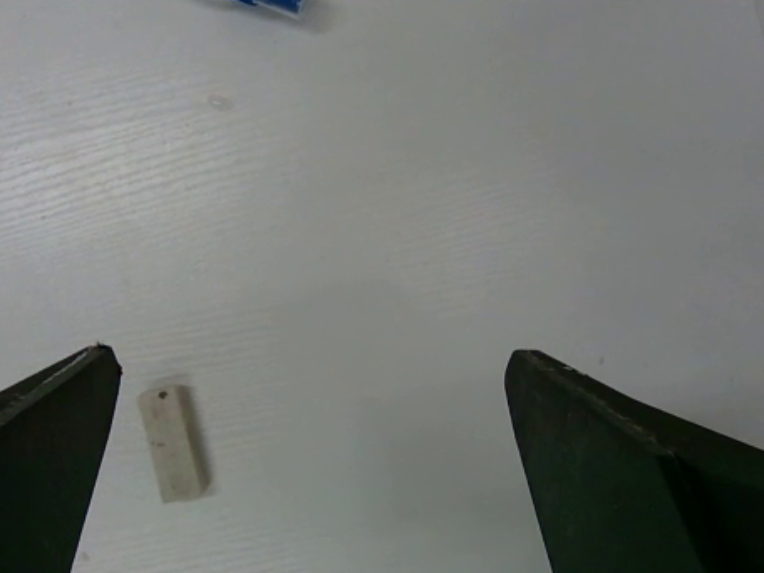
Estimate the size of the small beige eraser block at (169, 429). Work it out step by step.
Real size ≈ 5.5 cm
Edge pixels: (161, 387), (184, 500)
Size in the image = √((184 - 161)² + (500 - 387)²) = 115 px
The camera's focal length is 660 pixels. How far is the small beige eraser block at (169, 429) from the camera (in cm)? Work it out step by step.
Depth = focal length × real size / size in the image = 660 × 5.5 / 115 = 31.6 cm
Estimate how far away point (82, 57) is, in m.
0.332
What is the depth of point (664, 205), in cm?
29.9
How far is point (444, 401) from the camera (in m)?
0.309
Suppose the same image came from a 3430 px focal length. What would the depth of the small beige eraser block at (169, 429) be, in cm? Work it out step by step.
Depth = focal length × real size / size in the image = 3430 × 5.5 / 115 = 164.0 cm
